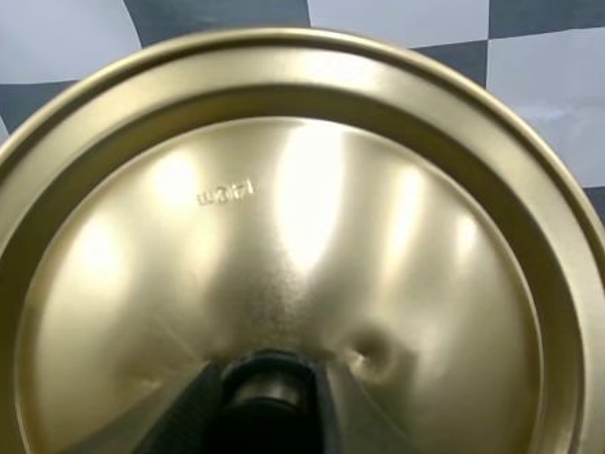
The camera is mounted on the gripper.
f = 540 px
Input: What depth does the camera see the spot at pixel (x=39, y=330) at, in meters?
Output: 0.173
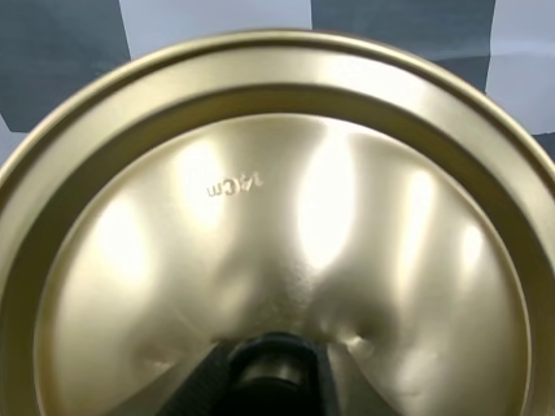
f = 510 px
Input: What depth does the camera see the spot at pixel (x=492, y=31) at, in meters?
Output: 0.427
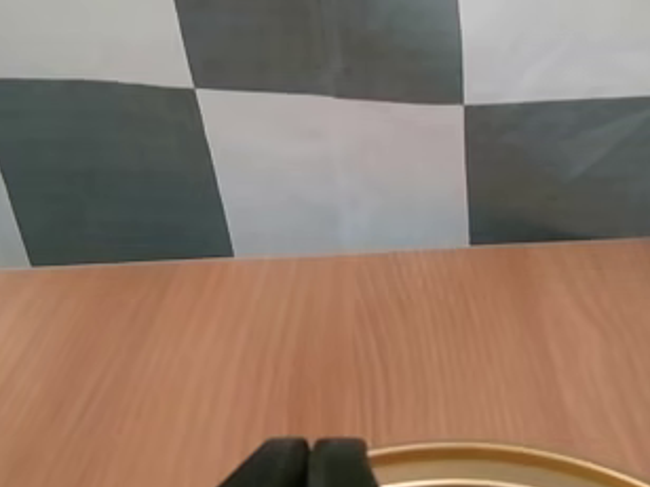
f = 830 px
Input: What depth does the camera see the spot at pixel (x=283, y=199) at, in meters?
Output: 0.511
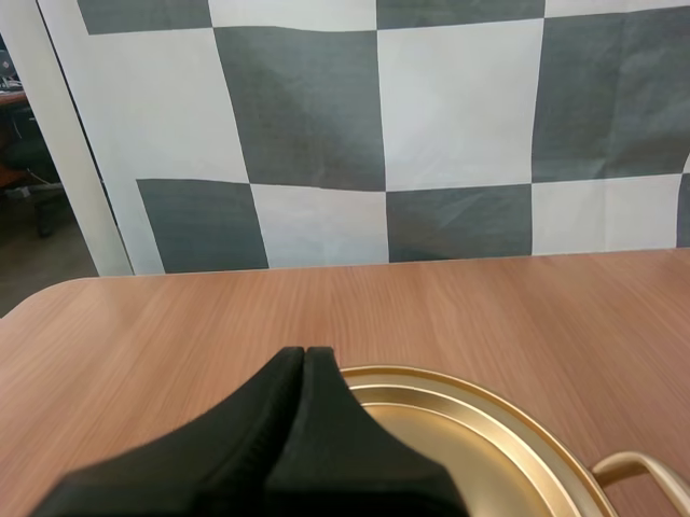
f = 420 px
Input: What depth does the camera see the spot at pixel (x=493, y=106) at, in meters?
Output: 0.425
